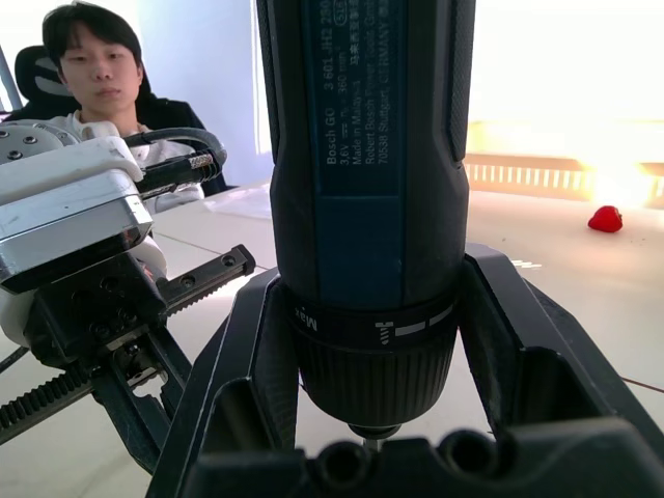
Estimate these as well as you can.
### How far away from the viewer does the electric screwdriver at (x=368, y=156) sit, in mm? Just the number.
64

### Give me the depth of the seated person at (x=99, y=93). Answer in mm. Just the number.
842

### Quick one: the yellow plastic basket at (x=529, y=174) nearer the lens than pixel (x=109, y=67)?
yep

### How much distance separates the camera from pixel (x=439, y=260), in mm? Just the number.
71

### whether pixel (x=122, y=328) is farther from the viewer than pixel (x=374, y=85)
yep

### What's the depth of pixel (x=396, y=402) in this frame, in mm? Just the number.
85

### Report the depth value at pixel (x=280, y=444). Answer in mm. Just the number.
66

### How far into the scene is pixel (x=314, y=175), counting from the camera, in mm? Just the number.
66

